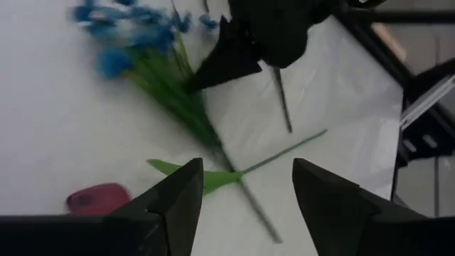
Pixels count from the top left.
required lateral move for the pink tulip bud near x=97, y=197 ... left
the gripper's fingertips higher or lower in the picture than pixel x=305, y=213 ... higher
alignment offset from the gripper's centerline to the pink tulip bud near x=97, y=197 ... 11.5 cm to the left, then 5.7 cm down
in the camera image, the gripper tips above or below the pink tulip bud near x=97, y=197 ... above
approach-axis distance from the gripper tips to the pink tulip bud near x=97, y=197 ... 5.6 cm
